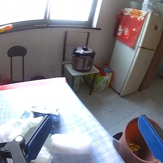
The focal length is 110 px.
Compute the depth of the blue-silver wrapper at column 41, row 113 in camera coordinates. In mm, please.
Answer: 346 mm
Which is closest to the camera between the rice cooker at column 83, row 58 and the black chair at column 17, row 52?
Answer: the black chair
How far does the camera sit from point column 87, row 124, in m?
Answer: 0.360 m
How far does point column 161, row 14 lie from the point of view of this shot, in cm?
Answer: 99.6 cm
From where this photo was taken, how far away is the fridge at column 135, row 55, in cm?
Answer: 126.6 cm
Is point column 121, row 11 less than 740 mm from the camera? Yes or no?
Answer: no
